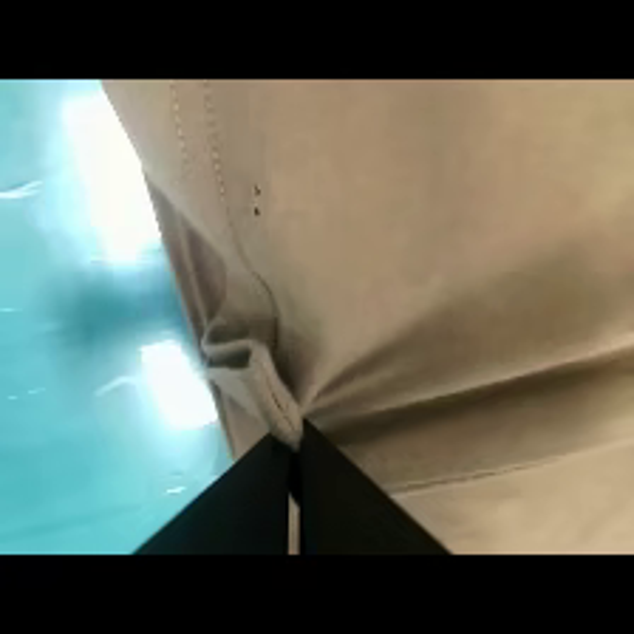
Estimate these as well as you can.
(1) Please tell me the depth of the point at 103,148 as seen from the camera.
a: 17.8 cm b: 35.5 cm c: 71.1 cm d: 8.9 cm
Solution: a
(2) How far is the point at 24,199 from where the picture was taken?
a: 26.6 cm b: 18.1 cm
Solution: b
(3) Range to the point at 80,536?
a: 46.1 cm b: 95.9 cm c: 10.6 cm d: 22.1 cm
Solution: d
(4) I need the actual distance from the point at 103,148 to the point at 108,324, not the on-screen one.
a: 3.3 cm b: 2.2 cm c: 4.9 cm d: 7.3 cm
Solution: c
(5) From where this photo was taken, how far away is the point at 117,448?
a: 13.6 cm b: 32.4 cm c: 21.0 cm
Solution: c
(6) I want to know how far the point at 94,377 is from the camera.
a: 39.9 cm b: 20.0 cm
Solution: b
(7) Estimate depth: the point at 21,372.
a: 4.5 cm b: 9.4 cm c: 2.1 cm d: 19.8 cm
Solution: d
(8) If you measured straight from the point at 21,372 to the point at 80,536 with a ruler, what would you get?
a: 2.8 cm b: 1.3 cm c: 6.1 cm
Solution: c
